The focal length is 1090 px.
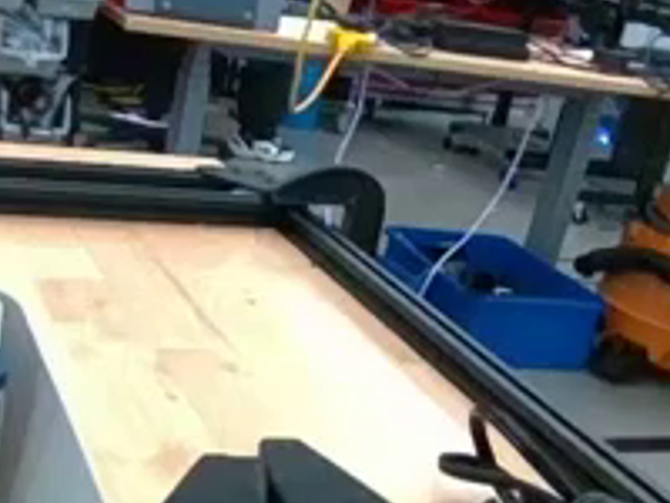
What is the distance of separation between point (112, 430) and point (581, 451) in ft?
0.71

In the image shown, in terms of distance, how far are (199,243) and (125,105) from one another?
201.3 cm

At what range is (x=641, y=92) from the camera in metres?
3.01

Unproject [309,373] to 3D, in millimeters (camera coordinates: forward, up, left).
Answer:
(581, -65, 16)

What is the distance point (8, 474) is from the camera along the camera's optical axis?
35.7cm

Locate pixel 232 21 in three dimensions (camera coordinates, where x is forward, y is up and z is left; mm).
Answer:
(2370, 498, 231)

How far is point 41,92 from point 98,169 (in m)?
1.52

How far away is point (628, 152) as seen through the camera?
398.3cm

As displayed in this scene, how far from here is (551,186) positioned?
3.28 meters

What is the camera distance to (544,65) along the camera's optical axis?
9.528 feet

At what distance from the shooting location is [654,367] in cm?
296.9

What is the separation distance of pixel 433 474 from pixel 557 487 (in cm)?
5.4

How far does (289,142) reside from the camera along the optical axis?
370.8cm

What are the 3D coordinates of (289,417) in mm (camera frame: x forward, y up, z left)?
(529, -81, 24)

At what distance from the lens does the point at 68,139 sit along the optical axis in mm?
2306

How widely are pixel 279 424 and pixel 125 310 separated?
0.13 m

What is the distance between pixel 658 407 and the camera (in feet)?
9.22
